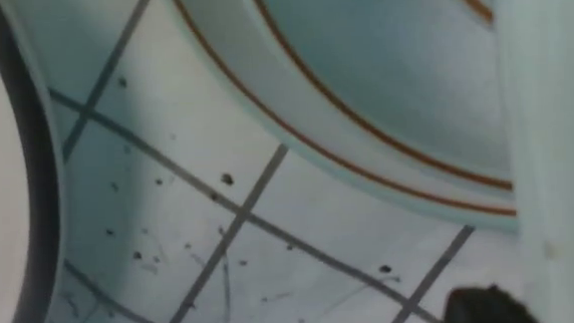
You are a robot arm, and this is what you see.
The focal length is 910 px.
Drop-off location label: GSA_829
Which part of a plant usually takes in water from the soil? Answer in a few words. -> The roots
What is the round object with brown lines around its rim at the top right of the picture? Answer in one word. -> Plate
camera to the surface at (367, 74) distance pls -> 17.4cm
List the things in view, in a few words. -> Brown-lined dish, dark-rimmed round object, tiled surface, dark specks, pale upright strip, dark blurry object
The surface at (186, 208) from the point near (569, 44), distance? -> 14.9cm
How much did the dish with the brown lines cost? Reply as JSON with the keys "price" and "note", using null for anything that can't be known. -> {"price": null, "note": "The price can't be told from the photo."}
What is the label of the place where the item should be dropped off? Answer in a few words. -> GSA_829
